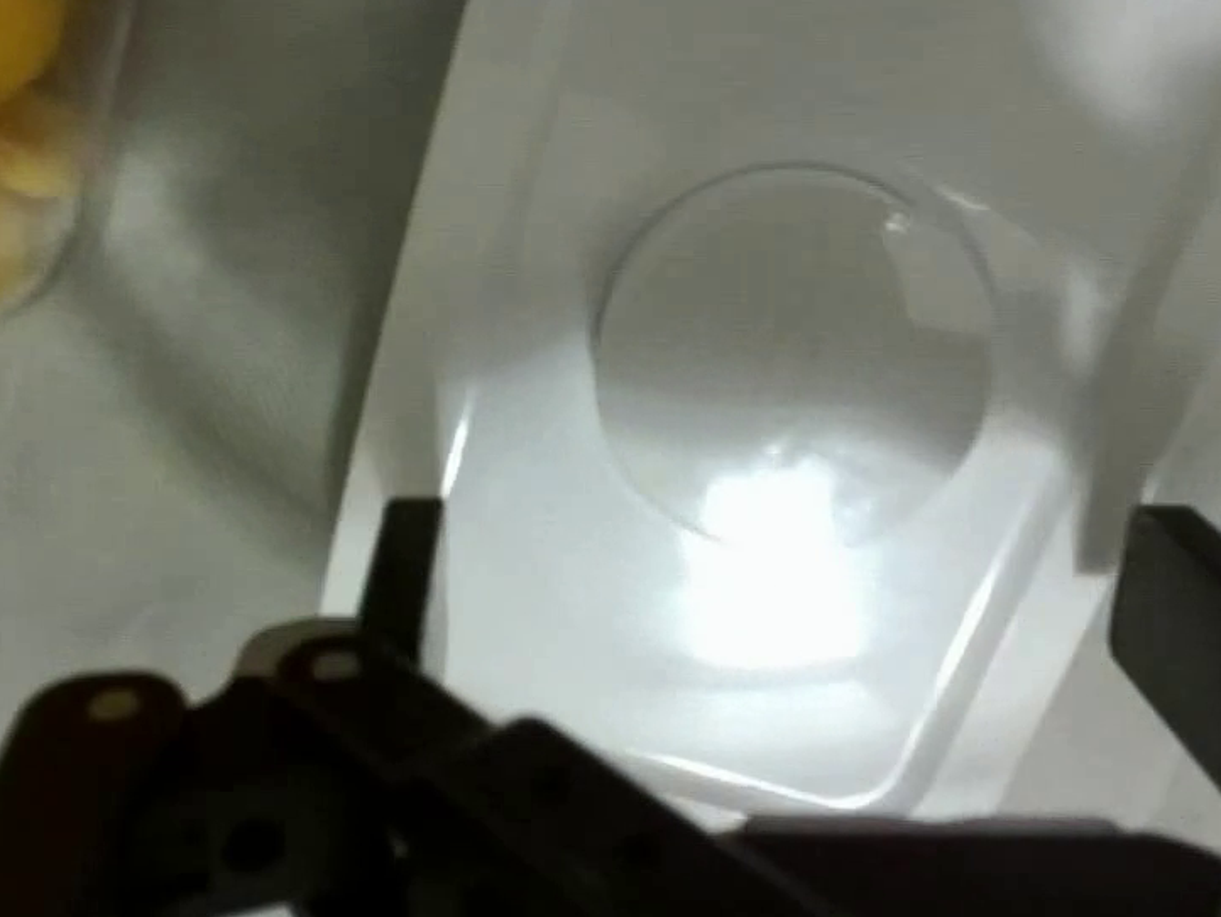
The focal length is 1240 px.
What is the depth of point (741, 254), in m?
0.19
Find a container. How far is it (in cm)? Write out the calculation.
Location: (907, 46)
Edge pixels: (432, 147), (1210, 356)
Size in the image = sqrt((1210 - 432)^2 + (356 - 147)^2) = 806 px
Physical size: about 12.3 cm
Depth = focal length * physical size / size in the image = 1240 * 12.3 / 806 = 18.9 cm
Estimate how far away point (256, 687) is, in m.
0.12
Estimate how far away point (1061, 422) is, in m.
0.19
